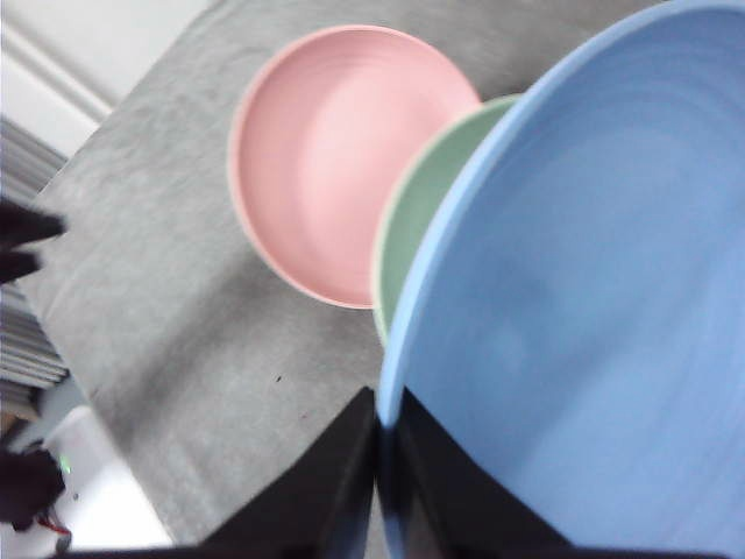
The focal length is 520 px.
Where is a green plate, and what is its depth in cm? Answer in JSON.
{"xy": [425, 183], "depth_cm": 28.4}
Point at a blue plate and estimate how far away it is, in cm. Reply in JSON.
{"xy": [567, 332], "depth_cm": 16.0}
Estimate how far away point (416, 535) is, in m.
0.089
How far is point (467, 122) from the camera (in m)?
0.273
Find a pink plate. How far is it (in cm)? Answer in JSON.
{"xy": [334, 117], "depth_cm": 38.7}
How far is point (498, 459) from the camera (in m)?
0.155
